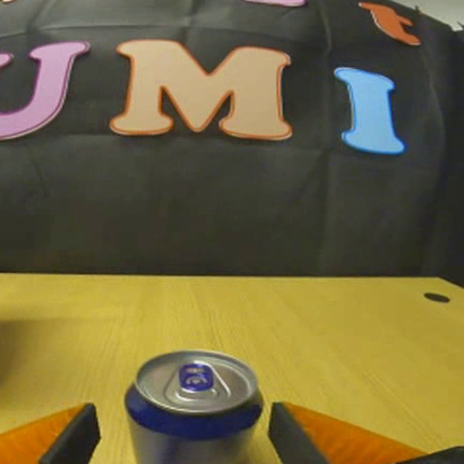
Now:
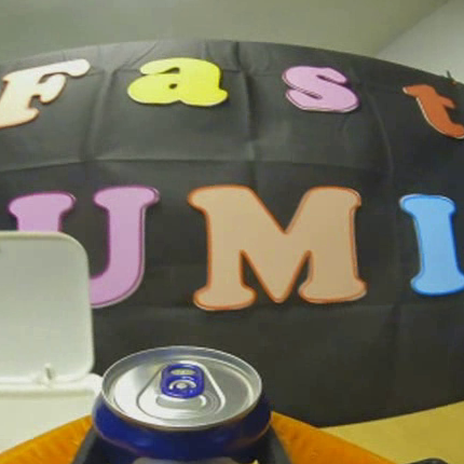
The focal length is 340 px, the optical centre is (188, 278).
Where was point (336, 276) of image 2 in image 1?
[259, 116]
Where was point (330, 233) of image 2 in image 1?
[256, 80]
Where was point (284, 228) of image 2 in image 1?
[208, 71]
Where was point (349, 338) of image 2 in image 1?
[271, 176]
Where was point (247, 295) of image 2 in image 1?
[164, 122]
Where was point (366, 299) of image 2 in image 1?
[291, 141]
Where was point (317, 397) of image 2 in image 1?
[238, 235]
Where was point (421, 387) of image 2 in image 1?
[353, 247]
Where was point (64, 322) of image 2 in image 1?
out of view
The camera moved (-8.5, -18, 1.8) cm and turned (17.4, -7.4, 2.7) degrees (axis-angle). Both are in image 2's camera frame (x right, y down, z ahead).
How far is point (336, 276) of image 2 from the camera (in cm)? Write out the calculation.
Match in image 1: (259, 116)
Lens distortion: too large to triangulate
Estimated depth ≈ 61.7 cm
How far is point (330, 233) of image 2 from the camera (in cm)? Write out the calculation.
Match in image 1: (256, 80)
Lens distortion: too large to triangulate
Estimated depth ≈ 61.3 cm
